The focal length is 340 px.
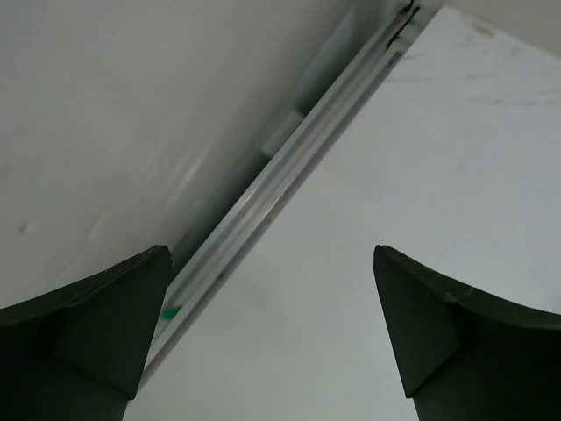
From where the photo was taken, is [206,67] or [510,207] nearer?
[206,67]

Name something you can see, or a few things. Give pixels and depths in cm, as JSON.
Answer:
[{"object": "table-edge rail", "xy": [290, 167], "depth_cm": 39.7}]

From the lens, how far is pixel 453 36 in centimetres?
40.9

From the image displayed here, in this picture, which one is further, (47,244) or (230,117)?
(230,117)

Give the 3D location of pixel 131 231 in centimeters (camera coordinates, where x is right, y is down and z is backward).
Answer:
(-14.6, 1.5, -32.9)

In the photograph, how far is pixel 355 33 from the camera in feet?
1.556

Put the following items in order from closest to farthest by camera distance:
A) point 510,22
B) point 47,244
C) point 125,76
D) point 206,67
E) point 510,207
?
point 125,76 → point 47,244 → point 206,67 → point 510,207 → point 510,22

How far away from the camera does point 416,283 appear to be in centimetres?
10.3

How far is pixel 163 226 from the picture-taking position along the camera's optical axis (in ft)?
1.223

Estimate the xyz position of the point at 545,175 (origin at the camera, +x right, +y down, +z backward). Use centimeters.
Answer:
(27.4, -4.1, -35.4)

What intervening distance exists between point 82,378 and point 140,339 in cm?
3.4

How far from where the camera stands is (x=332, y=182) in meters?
0.380

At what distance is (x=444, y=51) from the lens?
40.5 centimetres

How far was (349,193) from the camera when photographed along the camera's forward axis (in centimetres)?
37.5

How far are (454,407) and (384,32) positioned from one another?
0.474m

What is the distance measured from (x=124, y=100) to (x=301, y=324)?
25.3 cm

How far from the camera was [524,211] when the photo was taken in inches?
13.68
